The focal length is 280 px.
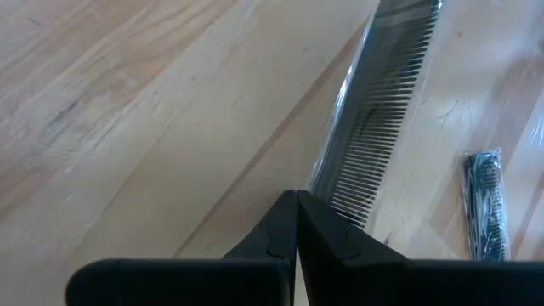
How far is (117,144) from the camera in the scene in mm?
73

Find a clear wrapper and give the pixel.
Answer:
[383, 101]

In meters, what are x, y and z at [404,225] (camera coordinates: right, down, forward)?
(0.059, 0.032, 0.124)

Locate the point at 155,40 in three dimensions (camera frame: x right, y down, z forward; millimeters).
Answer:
(-33, -32, 76)

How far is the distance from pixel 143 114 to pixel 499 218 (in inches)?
7.09

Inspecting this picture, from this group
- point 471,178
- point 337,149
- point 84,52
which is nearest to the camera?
point 84,52

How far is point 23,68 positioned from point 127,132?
27 mm

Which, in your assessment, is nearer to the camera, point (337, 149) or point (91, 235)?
point (91, 235)

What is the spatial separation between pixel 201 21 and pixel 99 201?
2.29 inches

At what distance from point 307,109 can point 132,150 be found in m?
0.058

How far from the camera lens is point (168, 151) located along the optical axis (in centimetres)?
7.9

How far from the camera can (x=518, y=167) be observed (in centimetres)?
15.1

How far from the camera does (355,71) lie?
107mm

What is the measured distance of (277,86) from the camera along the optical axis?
0.301ft

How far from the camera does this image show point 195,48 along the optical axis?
0.080m

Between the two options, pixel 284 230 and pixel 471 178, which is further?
pixel 471 178

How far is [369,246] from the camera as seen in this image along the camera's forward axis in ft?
0.208

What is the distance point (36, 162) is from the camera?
0.219ft
